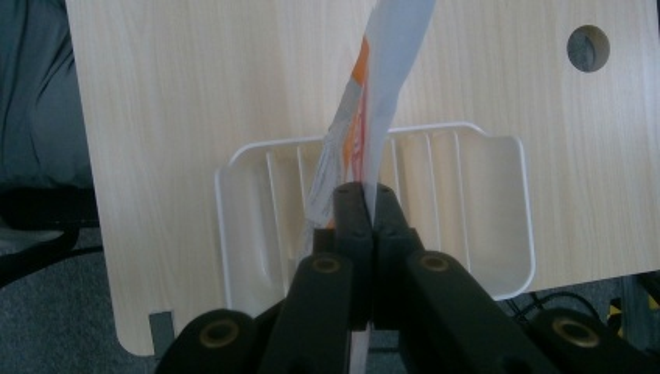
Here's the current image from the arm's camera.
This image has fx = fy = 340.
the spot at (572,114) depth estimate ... 34.8 cm
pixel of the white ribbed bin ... (489,226)
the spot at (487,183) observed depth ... 29.6 cm
